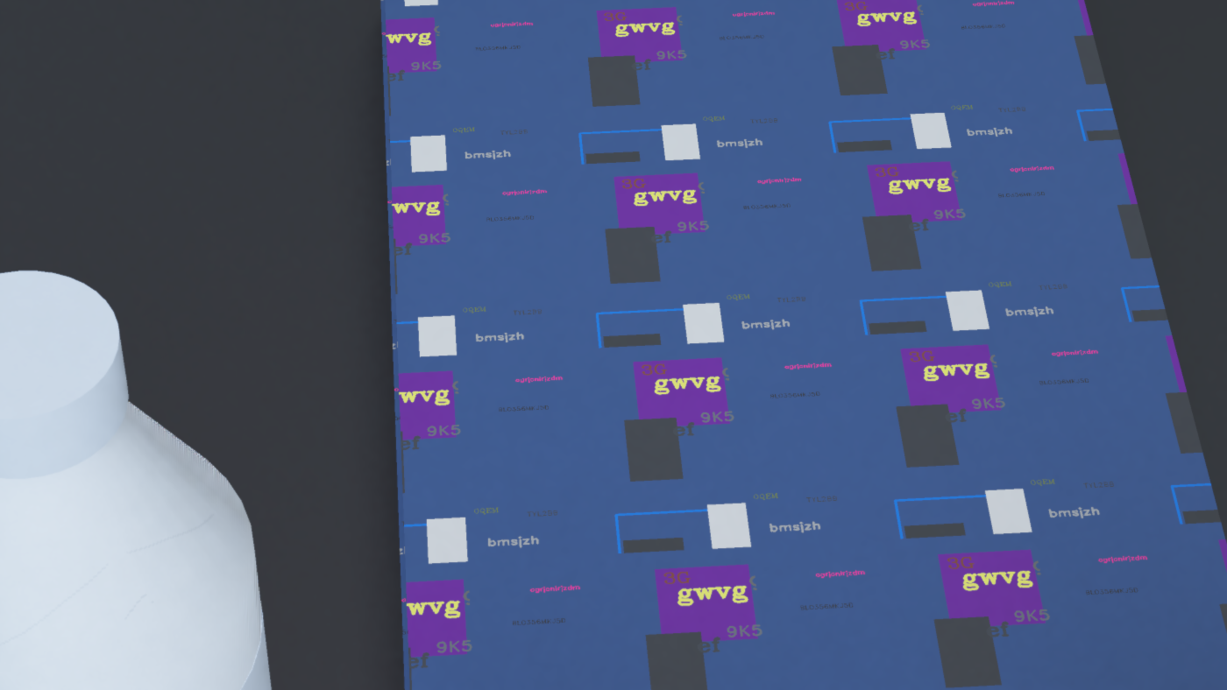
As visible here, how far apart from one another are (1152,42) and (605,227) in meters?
0.16

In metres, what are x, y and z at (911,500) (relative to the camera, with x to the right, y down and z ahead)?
(0.059, 0.031, 0.648)

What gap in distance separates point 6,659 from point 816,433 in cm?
21.7

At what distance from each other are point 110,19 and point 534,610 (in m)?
0.23

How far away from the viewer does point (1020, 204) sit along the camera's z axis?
706mm

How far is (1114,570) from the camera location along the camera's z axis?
2.085ft

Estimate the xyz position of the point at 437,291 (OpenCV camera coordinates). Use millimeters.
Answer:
(-37, -11, 687)

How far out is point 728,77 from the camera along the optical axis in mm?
734

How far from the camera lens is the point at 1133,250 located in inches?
27.42

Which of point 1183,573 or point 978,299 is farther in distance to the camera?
point 978,299

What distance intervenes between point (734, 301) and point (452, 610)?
10.1 centimetres

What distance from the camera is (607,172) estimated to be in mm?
712

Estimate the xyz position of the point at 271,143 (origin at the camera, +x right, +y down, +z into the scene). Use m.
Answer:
(-0.079, -0.047, 0.751)

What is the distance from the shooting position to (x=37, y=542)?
484 mm

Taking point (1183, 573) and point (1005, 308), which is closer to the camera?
point (1183, 573)

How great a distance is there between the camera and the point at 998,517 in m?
0.65

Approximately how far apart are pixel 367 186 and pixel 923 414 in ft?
0.49

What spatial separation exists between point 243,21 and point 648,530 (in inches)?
7.99

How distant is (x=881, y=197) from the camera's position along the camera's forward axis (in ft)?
2.32

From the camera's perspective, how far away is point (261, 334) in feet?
2.33
